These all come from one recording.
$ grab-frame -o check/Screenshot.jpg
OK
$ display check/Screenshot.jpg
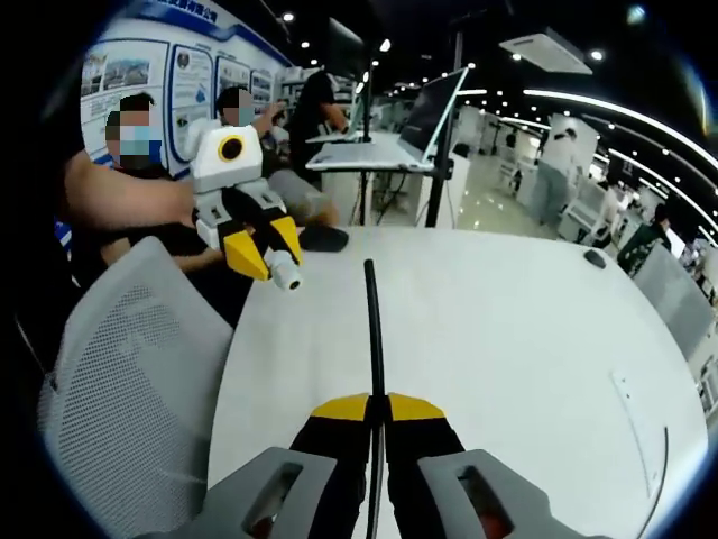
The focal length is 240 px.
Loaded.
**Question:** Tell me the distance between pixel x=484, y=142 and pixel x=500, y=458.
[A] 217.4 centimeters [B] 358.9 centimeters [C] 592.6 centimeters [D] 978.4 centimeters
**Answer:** [C] 592.6 centimeters

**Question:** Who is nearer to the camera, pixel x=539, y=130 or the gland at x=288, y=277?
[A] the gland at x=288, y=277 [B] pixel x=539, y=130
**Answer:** [A] the gland at x=288, y=277

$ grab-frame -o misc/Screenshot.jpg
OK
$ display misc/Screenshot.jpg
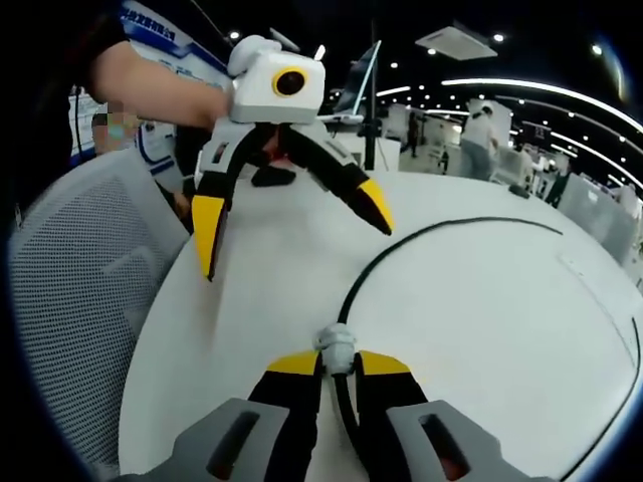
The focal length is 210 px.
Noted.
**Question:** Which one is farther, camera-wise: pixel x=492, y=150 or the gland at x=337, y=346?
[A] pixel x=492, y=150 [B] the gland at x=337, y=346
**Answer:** [A] pixel x=492, y=150

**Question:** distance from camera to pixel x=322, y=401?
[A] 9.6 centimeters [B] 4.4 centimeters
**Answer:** [A] 9.6 centimeters

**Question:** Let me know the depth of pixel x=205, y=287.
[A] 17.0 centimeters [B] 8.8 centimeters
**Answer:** [A] 17.0 centimeters

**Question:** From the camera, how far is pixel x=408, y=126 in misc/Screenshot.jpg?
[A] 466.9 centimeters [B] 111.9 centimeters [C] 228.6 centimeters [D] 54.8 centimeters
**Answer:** [A] 466.9 centimeters

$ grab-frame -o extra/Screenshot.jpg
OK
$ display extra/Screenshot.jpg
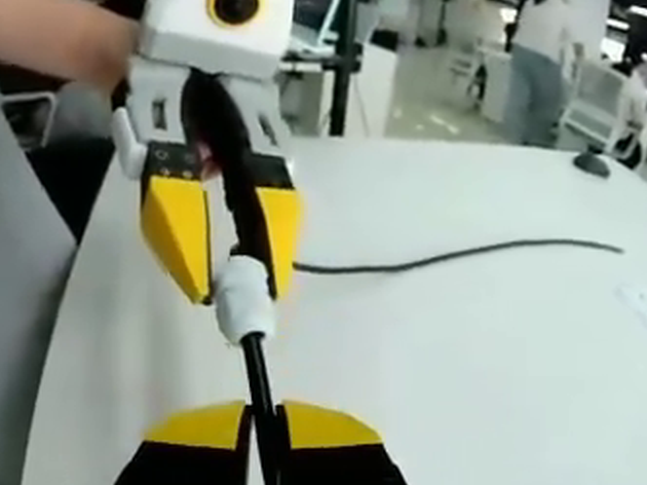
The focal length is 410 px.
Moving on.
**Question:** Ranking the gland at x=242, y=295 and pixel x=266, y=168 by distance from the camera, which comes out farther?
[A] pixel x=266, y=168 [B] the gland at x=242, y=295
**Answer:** [A] pixel x=266, y=168

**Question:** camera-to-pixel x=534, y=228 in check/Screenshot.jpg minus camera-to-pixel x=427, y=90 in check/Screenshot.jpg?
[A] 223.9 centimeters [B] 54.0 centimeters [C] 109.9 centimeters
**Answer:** [A] 223.9 centimeters

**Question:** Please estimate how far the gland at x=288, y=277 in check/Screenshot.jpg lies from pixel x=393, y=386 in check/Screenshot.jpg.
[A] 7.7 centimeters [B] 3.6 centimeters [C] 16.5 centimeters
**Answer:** [C] 16.5 centimeters

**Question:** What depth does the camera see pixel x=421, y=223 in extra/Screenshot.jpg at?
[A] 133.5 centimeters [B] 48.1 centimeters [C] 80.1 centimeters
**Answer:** [B] 48.1 centimeters

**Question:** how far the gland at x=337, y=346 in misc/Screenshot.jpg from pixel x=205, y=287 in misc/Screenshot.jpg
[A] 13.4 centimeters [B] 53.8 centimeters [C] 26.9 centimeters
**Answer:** [A] 13.4 centimeters

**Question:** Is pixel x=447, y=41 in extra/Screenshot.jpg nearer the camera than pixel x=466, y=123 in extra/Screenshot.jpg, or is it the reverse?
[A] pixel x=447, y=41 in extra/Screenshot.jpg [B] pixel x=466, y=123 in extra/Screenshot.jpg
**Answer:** [B] pixel x=466, y=123 in extra/Screenshot.jpg

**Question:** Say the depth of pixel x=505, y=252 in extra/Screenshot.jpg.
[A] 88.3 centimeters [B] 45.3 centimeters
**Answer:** [B] 45.3 centimeters

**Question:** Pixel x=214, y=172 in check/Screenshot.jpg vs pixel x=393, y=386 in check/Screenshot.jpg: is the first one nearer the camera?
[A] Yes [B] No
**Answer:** [A] Yes

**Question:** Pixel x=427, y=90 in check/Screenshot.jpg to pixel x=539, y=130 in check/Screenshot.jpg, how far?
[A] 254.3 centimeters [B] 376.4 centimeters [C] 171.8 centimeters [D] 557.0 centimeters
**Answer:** [D] 557.0 centimeters

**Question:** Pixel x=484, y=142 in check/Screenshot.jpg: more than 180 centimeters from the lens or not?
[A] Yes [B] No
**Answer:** [A] Yes

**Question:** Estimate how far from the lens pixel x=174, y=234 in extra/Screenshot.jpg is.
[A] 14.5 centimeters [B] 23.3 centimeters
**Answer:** [A] 14.5 centimeters

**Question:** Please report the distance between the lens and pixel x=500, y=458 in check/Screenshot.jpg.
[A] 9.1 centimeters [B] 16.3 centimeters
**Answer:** [B] 16.3 centimeters

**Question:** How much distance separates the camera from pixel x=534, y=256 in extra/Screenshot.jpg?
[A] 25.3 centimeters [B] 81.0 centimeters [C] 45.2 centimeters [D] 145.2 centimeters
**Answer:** [C] 45.2 centimeters

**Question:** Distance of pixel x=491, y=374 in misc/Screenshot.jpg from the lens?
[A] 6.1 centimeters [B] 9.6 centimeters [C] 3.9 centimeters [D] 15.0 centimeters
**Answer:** [B] 9.6 centimeters

